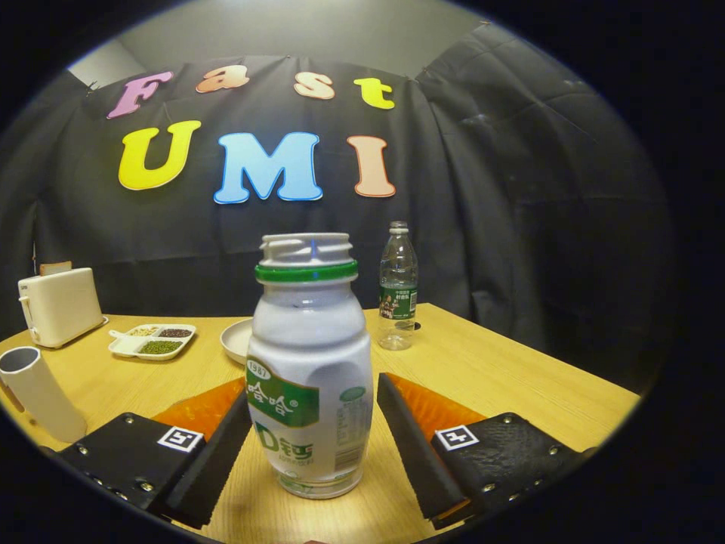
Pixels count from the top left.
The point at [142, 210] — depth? 57.8 cm.
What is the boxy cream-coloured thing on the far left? It looks like a toaster.
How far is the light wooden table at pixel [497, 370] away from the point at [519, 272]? 59.8 cm.
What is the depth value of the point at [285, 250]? 8.7 cm.
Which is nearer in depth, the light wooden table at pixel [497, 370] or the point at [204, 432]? The point at [204, 432].
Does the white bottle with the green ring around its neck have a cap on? No, it's uncapped
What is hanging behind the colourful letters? Black fabric-like sheeting
